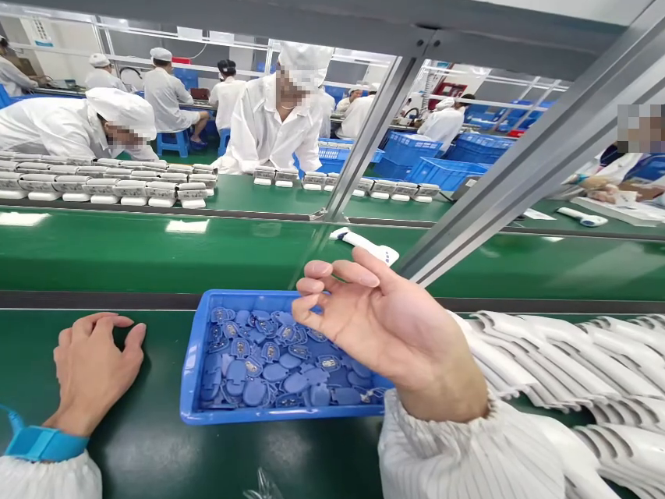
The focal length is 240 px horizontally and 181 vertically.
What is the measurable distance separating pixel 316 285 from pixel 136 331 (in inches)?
11.18

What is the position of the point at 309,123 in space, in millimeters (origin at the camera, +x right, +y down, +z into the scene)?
(-97, -750, 1059)

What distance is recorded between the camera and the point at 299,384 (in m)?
0.317

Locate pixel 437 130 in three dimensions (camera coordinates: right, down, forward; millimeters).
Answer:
(1333, -2087, 3599)

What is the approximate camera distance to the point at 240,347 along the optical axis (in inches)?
12.62

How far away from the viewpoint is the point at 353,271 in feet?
0.687

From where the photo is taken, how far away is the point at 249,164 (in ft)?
3.453

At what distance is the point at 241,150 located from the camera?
3.234 feet

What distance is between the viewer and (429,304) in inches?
7.81

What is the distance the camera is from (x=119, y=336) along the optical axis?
0.279m

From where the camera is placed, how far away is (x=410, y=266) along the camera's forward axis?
1.290 feet

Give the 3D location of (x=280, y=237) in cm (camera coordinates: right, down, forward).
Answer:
(-35.8, -11.2, 167.5)

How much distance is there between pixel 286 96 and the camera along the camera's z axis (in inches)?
34.97

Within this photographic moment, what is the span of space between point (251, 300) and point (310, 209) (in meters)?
0.673

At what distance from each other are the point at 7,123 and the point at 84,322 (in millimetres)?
1275
